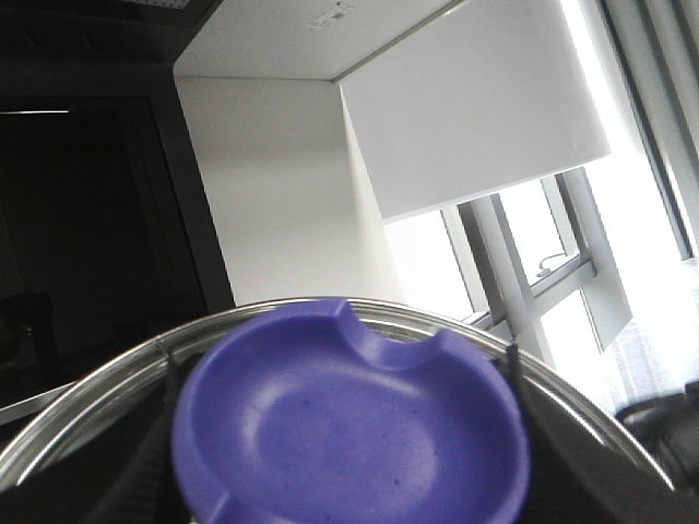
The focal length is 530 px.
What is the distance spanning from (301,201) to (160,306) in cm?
27.7

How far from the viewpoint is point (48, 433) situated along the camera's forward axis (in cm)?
12.3

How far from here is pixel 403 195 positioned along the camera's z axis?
43.95 inches

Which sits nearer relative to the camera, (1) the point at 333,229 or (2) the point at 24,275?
(2) the point at 24,275

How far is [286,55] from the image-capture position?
2.227 feet

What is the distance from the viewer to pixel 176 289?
544 millimetres

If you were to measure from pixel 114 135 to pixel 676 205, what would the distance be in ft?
7.50

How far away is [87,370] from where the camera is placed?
1.589ft

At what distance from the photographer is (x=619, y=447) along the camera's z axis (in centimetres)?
13.9

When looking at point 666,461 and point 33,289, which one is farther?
point 33,289

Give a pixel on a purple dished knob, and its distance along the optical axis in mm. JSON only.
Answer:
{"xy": [350, 431], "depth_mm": 86}

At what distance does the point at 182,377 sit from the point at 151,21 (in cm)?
44.1

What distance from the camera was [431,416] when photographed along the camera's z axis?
8.8 centimetres

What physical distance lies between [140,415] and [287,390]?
23 mm

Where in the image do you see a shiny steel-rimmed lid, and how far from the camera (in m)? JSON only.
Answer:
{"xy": [99, 394], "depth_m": 0.129}

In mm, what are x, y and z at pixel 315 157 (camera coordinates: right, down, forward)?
(-52, -118, 788)

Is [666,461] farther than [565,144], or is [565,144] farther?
[565,144]

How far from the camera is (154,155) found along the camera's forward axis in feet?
1.73

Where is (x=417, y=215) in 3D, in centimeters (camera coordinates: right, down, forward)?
(14.5, -4.8, 114.9)
